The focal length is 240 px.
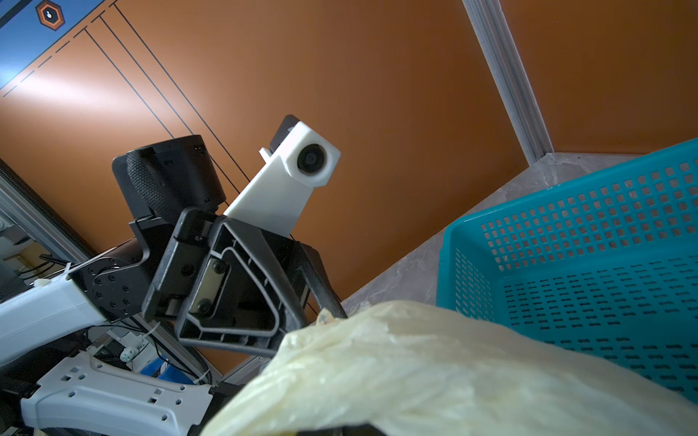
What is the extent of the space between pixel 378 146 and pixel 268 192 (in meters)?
0.460

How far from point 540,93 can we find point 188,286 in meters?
0.726

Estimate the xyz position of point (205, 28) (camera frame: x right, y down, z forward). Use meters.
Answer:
(-0.272, -0.344, 0.488)

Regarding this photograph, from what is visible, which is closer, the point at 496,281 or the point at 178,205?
the point at 178,205

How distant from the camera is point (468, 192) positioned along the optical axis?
0.636 m

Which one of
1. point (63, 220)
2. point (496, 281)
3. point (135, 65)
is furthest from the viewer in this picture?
point (63, 220)

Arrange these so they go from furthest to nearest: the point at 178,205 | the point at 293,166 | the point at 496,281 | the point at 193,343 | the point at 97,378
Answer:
1. the point at 496,281
2. the point at 97,378
3. the point at 178,205
4. the point at 293,166
5. the point at 193,343

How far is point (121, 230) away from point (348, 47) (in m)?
0.638

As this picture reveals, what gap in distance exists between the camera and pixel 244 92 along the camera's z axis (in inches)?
20.56

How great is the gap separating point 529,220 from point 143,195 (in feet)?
1.494

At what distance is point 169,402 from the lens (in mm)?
300

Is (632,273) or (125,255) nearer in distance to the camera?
(125,255)

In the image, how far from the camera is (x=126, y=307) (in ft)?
0.707

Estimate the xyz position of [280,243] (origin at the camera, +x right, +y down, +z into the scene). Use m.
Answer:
(-0.042, 0.019, 0.167)

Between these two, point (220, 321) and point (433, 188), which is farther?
point (433, 188)

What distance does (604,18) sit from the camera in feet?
1.249

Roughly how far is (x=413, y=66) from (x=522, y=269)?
1.447 feet

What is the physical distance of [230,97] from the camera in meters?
0.522

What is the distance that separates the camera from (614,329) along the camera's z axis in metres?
0.263

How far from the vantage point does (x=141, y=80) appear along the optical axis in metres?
0.497

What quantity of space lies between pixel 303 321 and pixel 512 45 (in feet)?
2.279

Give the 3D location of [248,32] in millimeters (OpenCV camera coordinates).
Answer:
(-190, -343, 498)

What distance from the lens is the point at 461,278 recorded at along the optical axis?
0.339m
